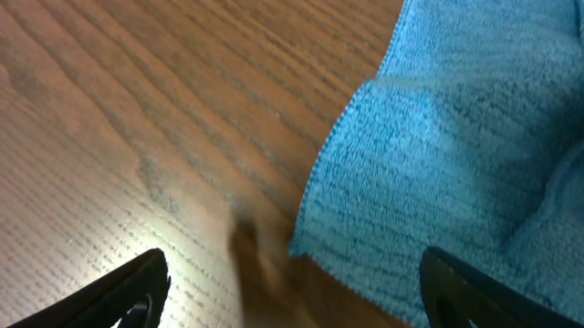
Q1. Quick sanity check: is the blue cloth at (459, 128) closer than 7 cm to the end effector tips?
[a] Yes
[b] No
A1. [b]

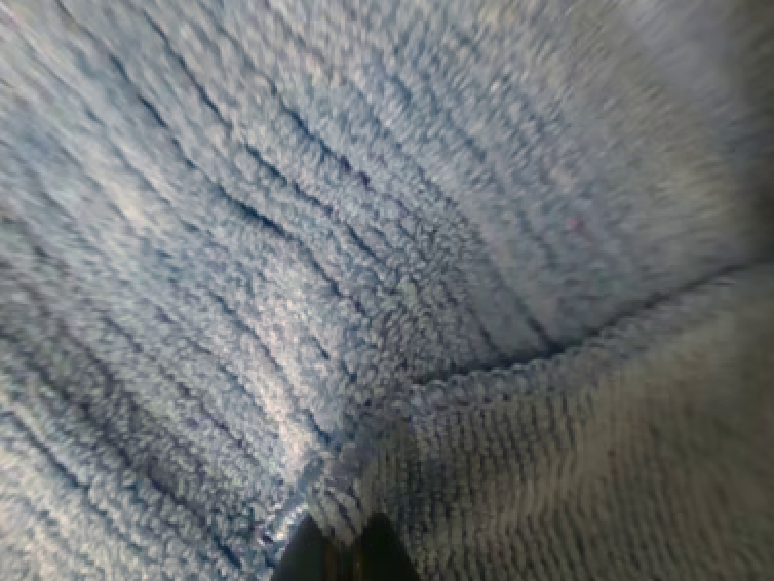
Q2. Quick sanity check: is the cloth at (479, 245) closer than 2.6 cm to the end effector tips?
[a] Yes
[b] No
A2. [b]

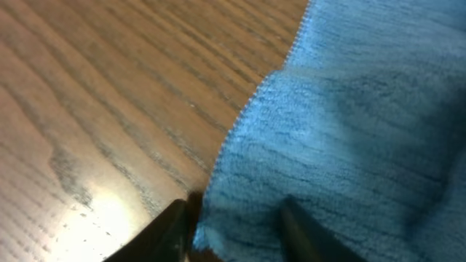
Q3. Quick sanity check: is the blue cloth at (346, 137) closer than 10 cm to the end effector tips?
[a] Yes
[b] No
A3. [a]

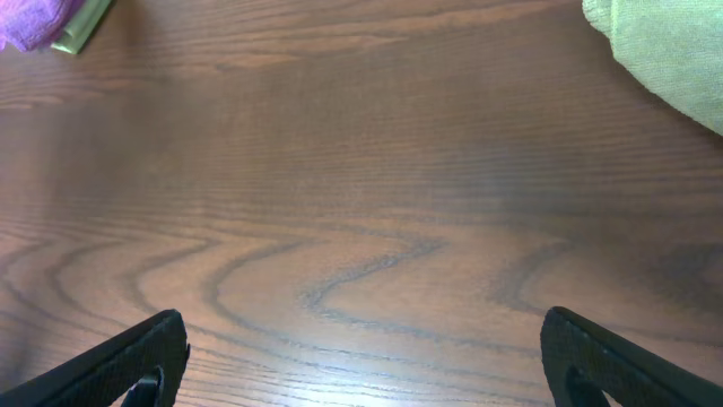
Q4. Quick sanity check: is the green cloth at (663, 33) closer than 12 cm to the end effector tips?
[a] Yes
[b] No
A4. [b]

